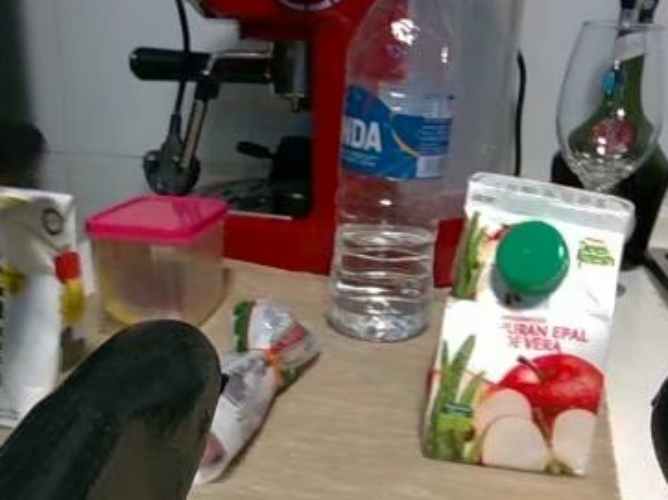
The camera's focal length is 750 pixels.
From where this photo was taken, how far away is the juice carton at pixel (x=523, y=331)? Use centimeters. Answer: ~29.5 cm
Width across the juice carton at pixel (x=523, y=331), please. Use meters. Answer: ~0.065 m
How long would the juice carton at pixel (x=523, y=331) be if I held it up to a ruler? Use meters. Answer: ~0.117 m
